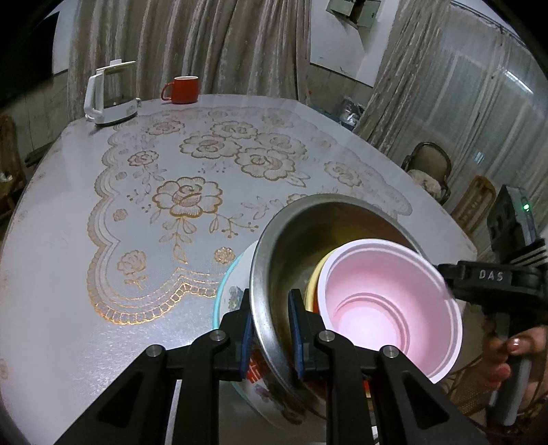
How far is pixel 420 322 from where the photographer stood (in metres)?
0.13

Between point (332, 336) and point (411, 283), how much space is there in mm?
118

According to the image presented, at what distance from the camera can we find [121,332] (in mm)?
129

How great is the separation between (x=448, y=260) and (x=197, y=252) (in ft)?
1.43

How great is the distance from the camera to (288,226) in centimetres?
14.5

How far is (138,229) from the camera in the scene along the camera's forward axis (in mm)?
199

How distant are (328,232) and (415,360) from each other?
13.3cm

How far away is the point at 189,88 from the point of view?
1.571 feet

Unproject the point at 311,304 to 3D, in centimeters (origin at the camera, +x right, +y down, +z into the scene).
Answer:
(2.2, 3.7, 11.3)

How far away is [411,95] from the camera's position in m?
1.53

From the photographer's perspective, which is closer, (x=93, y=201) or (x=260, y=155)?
(x=93, y=201)

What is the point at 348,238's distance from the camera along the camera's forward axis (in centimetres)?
18.6

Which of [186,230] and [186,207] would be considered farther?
[186,207]

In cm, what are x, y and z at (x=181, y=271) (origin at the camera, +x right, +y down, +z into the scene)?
(-8.5, 3.0, 18.3)

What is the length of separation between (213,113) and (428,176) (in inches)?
80.40

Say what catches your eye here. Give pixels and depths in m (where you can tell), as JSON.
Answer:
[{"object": "gold-flowered lace cloth", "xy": [191, 204]}, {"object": "large table", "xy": [61, 274]}, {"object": "round stainless-steel bowl", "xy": [294, 246], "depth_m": 0.158}, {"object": "electric kettle", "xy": [111, 93]}]

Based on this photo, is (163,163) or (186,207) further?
(163,163)

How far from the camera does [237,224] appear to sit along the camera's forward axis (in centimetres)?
23.7
